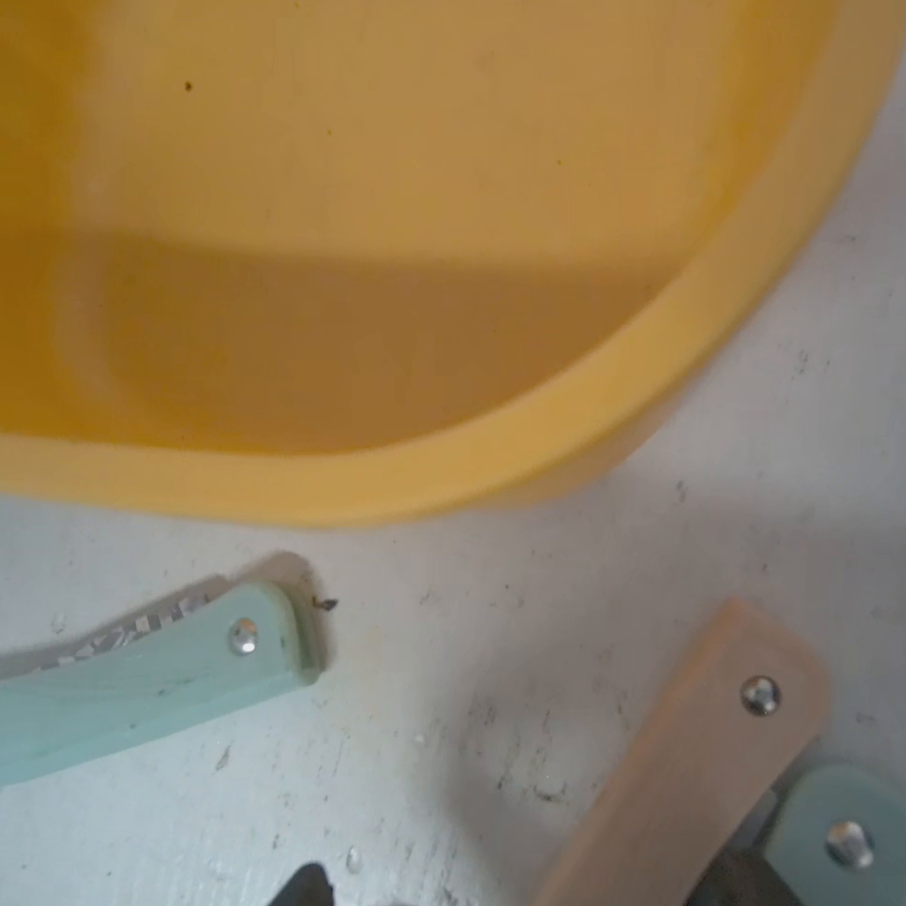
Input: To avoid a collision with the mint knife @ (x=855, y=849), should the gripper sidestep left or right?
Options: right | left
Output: left
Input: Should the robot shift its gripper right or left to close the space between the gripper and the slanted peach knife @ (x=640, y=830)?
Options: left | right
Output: right
